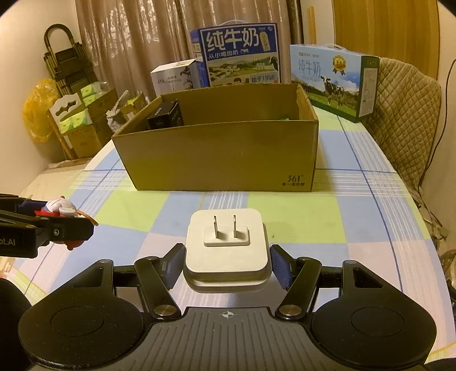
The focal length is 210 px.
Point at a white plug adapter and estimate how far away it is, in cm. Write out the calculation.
Pixel: (227, 251)
Opposite edges: (186, 252), (269, 249)
Size in the image = sqrt((269 - 186)^2 + (252 - 249)^2) = 83 px
Actual size: about 5.1 cm
Distance = focal length * actual size / size in the image = 210 * 5.1 / 83 = 12.9 cm
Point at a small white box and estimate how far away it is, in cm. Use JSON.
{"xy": [172, 77], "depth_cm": 53.5}
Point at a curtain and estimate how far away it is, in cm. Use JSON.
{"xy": [128, 43], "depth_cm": 128.6}
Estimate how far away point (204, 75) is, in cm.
49.5
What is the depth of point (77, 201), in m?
0.416
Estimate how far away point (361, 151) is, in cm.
40.6
